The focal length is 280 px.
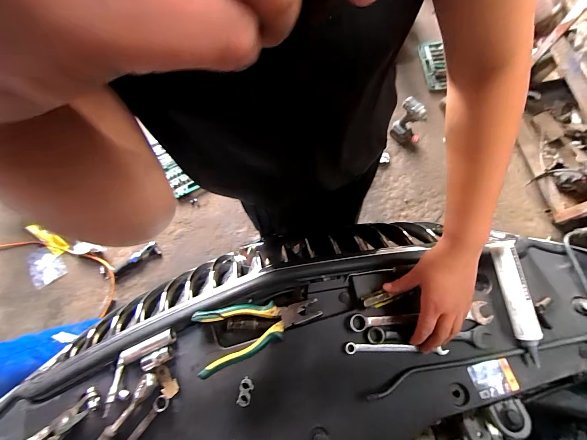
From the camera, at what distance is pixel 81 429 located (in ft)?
1.296

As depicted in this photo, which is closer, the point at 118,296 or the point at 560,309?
the point at 560,309

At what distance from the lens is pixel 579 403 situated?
47.6 centimetres

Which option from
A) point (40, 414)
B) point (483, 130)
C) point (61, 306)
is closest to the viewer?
point (483, 130)

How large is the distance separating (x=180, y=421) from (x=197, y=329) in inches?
4.87

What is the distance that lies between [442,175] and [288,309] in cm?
131.4

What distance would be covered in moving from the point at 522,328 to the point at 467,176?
25.8 cm

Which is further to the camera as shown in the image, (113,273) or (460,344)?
(113,273)

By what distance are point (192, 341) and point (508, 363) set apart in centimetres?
48.4

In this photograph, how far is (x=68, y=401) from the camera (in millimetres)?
415

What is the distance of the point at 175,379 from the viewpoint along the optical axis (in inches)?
16.10

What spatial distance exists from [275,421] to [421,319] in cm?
26.1

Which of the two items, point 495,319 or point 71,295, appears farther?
point 71,295

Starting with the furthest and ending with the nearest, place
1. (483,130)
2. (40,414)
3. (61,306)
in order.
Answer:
(61,306)
(40,414)
(483,130)

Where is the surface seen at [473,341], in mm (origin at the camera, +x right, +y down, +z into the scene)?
(273, 185, 422)

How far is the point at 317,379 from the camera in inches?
16.91

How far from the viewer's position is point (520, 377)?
419 millimetres

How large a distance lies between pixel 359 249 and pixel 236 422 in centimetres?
33.2

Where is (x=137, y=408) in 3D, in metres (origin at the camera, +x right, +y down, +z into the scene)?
(-0.226, 0.272, 0.402)

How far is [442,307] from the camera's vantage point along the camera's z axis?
36.6 cm

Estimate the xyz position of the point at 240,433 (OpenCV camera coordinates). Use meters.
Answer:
(-0.077, 0.311, 0.405)

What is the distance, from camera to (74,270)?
4.398ft

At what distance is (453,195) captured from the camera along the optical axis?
0.345 metres
